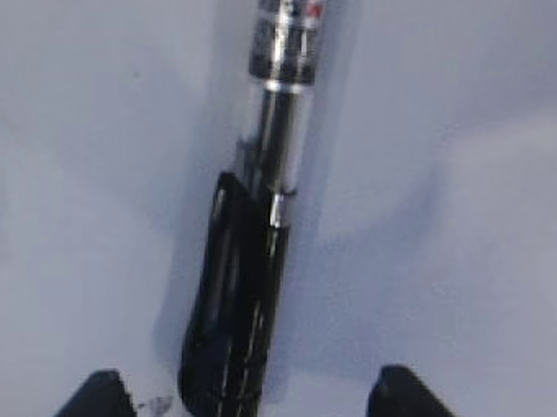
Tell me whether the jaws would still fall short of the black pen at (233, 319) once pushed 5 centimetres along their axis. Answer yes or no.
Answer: No
